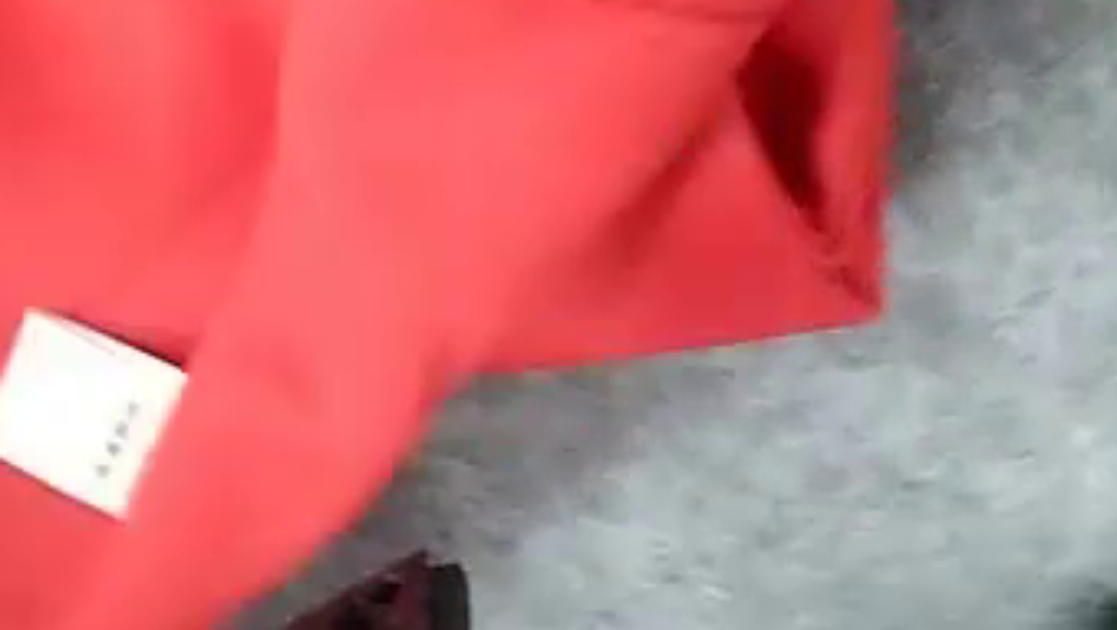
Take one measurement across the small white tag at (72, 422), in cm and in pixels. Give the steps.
Actual size ≈ 2.0 cm
Edges: (46, 483), (109, 337)
Apparent size = √((109 - 46)² + (483 - 337)²) = 159 px
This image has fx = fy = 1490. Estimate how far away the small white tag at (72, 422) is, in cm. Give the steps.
Depth = focal length · actual size / apparent size = 1490 · 2.0 / 159 = 18.7 cm
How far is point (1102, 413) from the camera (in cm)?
17.1
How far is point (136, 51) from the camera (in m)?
0.170
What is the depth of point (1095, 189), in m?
0.161
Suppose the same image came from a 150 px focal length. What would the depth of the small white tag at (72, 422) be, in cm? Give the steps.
Depth = focal length · actual size / apparent size = 150 · 2.0 / 159 = 1.9 cm
